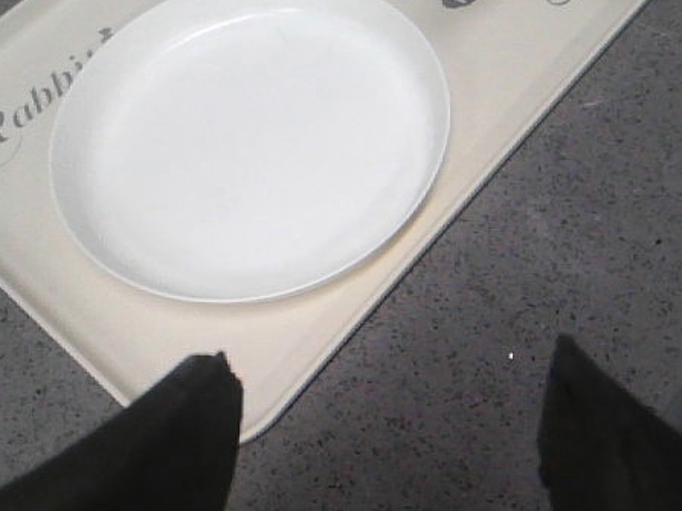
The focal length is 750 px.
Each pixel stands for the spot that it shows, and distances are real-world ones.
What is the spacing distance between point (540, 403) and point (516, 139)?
0.396ft

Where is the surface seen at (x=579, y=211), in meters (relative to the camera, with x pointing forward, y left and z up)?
(0.322, -0.104, 0.019)

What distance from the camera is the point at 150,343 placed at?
1.052ft

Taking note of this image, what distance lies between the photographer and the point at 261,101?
0.371 m

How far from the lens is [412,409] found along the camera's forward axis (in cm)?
29.3

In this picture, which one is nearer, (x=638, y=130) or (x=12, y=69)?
(x=638, y=130)

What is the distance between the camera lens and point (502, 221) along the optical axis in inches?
12.80

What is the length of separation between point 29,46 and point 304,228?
0.198 m

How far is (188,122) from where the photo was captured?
371 mm

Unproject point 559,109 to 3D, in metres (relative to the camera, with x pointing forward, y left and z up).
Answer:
(0.348, -0.103, 0.069)

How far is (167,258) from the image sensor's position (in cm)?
33.6

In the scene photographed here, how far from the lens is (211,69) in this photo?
0.385 meters

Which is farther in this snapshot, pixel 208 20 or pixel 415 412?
pixel 208 20

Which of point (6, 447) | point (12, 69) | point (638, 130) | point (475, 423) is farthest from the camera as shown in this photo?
point (12, 69)

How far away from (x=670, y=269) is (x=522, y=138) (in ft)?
0.286

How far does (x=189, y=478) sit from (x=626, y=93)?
309 mm

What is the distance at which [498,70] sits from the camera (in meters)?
0.362

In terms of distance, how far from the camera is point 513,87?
1.166ft

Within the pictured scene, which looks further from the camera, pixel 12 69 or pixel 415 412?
pixel 12 69

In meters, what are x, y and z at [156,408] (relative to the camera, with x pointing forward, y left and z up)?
(0.097, 0.023, -0.019)

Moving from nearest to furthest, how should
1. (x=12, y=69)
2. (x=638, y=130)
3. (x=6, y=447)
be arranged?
1. (x=6, y=447)
2. (x=638, y=130)
3. (x=12, y=69)

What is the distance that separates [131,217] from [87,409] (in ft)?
0.288

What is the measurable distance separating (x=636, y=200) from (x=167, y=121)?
225mm
